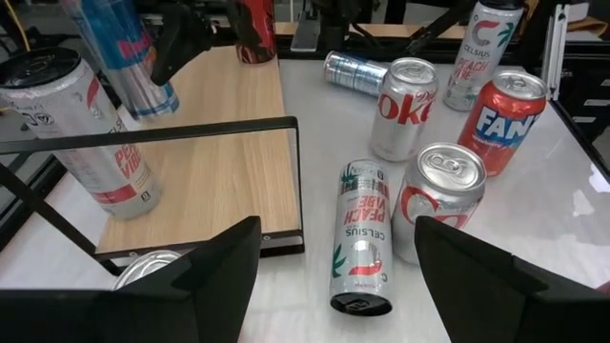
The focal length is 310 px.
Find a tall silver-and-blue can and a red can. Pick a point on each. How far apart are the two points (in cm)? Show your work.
Tall silver-and-blue can: at (105, 18), depth ≈ 24.6 cm
Red can: at (511, 103), depth ≈ 31.4 cm
Offset across the image ≈ 37.6 cm
Depth offset = 31.4 - 24.6 = 6.8 cm
Straight-line distance = √(offset across the image² + depth offset²) = √(37.6² + 6.8²) = 38.2 cm
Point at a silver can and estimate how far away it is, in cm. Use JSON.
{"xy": [443, 181], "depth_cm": 23.8}
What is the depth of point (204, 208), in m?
0.316
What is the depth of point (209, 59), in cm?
52.4
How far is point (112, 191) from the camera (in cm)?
27.4
